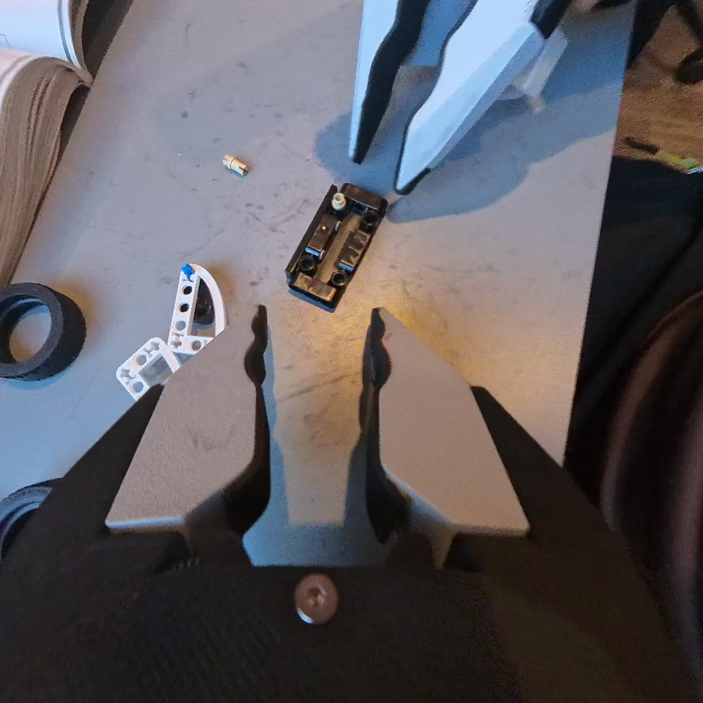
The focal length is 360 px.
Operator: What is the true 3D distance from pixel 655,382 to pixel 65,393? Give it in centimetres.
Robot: 30.2 cm
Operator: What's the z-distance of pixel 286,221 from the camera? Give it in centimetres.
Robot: 17.2 cm
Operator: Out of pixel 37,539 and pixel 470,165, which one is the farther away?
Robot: Pixel 470,165
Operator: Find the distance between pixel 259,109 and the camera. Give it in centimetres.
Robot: 18.4 cm
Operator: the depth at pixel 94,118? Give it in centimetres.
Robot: 17.9 cm
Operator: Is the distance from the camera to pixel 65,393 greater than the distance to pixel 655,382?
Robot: No
